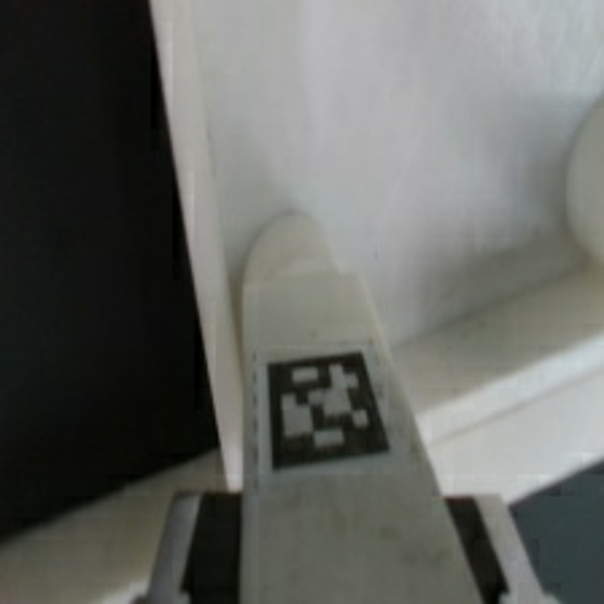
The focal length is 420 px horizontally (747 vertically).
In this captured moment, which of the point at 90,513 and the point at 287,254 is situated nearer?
the point at 287,254

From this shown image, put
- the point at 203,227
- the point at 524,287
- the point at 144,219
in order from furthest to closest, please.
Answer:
the point at 524,287 → the point at 144,219 → the point at 203,227

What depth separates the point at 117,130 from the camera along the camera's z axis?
0.406 ft

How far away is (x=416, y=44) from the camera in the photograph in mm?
130

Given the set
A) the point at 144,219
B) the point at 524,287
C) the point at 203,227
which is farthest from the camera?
the point at 524,287

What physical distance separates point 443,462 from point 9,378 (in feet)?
0.446

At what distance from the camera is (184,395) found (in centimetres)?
14.4

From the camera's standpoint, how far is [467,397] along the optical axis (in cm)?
12.8

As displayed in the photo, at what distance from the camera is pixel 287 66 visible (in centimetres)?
12.5

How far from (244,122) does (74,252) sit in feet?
0.183

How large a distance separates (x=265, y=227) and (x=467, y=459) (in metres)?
0.075

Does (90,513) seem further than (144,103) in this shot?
Yes

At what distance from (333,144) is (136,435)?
8.5 cm

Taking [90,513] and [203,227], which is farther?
[90,513]

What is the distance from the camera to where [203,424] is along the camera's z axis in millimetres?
147

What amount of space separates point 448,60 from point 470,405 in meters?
0.060

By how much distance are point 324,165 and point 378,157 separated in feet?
0.057

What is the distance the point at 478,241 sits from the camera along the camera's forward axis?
14.7cm

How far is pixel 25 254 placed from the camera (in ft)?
0.415

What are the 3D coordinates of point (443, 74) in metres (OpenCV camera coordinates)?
(0.043, -0.039, 0.133)

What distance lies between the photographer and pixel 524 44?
13.6 cm

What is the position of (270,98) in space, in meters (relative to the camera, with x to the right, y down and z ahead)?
(-0.010, -0.033, 0.126)

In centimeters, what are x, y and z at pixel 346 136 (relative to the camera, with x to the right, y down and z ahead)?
(1.2, -2.8, 13.2)
